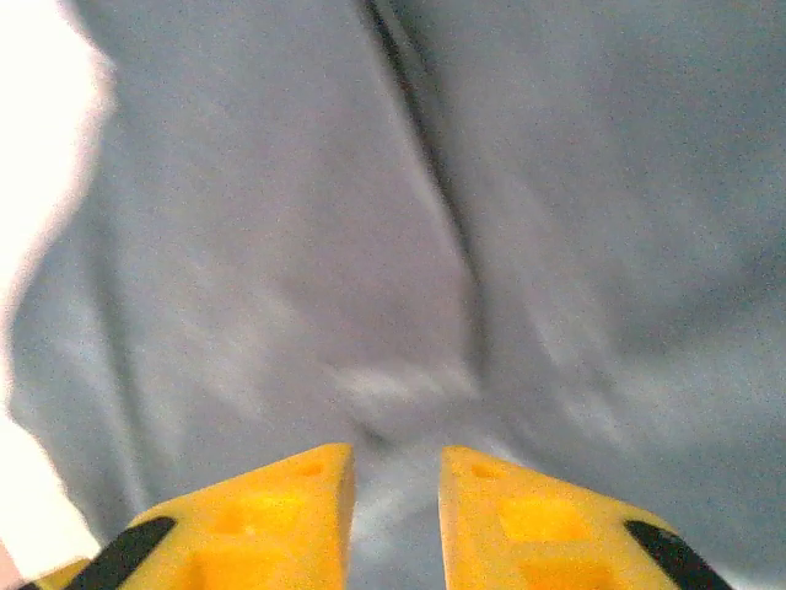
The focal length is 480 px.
fingertip plane to the cloth @ (307,246) ... 14.7cm.
lateral correction for the cloth @ (307,246) ... Left.
